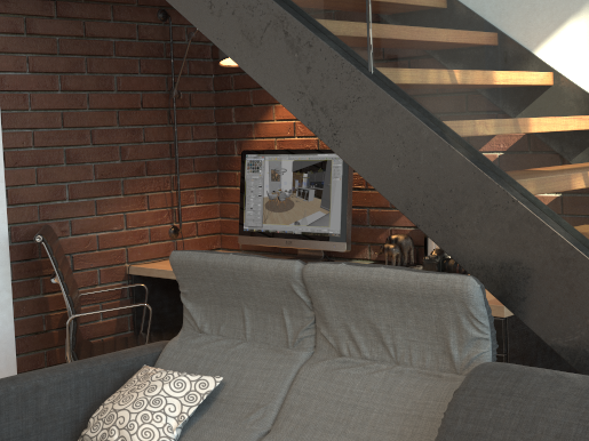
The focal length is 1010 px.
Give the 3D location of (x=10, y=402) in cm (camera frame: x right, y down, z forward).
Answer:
(-85, 55, 315)

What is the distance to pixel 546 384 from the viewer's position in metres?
2.41

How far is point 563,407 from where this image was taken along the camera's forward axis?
7.62 ft

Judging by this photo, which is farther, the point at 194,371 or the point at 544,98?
the point at 194,371

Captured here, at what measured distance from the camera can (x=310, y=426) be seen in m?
2.90

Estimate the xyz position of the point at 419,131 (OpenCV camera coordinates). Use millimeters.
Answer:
(357, -254, 2883)

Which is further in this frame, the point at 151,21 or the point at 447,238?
the point at 151,21

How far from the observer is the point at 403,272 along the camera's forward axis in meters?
2.79

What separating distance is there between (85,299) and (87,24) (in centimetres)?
129

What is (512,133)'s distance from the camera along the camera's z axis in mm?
2709

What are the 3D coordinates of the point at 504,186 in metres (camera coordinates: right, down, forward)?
(0.57, -0.09, 2.71)

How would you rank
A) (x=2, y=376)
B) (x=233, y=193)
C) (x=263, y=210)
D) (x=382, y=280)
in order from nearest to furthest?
1. (x=382, y=280)
2. (x=2, y=376)
3. (x=263, y=210)
4. (x=233, y=193)

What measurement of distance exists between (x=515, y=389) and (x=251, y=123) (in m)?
2.97

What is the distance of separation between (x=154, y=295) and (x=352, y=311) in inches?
90.5

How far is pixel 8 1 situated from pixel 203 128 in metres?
1.20

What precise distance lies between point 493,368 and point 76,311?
2207 millimetres

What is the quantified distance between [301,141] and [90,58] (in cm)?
105

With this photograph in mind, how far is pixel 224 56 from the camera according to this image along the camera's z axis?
181 inches

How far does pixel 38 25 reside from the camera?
462 centimetres

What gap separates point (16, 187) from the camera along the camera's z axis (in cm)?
459

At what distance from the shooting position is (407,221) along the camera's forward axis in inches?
177

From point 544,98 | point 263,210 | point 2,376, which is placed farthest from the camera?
point 263,210

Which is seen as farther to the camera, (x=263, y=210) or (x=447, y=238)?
(x=263, y=210)
